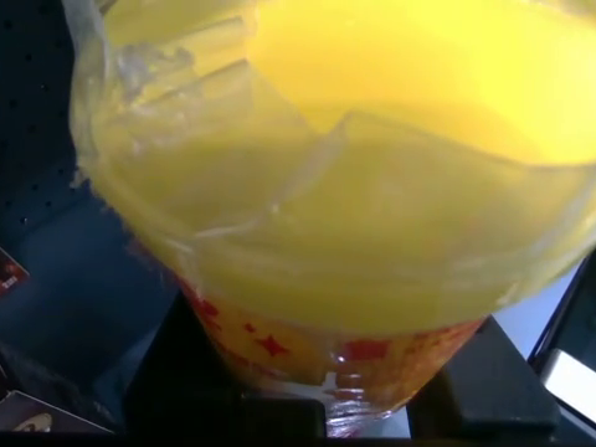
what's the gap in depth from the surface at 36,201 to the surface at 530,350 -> 13.2 centimeters
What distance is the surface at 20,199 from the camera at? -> 32.6 centimeters
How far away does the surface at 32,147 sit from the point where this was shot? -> 31.4 centimeters
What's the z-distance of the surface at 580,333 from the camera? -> 45.1 centimeters
